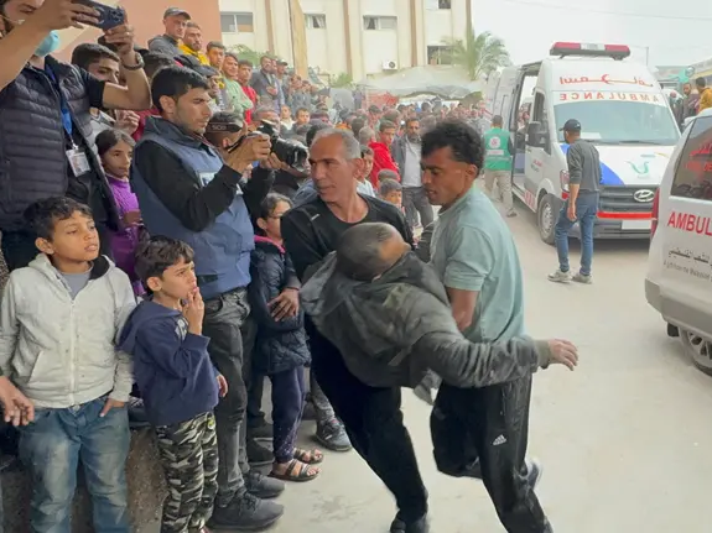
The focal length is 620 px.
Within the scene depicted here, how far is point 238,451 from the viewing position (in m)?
2.79

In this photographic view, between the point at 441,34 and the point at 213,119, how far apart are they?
41.9 m

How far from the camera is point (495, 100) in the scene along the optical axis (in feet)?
45.8

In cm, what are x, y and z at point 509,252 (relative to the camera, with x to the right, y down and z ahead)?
(53, -5, 216)

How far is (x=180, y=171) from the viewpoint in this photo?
239 centimetres

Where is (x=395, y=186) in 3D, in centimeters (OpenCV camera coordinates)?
(35, -72, 550)

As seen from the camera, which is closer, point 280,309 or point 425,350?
point 425,350

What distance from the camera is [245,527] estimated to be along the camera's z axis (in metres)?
2.77

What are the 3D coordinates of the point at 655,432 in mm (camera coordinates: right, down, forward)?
(1750, 970, 3653)

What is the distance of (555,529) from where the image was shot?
2.82 m

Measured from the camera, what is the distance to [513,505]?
2.27 metres

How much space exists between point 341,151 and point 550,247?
21.5 feet

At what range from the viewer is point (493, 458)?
222 cm

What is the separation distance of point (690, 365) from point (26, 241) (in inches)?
172

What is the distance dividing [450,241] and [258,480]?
5.47ft

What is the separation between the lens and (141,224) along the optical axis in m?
3.02

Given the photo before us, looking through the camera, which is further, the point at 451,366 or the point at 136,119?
the point at 136,119

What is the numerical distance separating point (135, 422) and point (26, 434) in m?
0.59

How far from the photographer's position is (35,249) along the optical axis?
89.5 inches

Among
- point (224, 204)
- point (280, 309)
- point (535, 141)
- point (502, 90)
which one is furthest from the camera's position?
point (502, 90)

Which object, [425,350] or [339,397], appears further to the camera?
[339,397]

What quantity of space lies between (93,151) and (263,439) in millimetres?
1826

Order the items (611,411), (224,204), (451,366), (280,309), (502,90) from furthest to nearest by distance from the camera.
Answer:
(502,90) > (611,411) > (280,309) > (224,204) > (451,366)
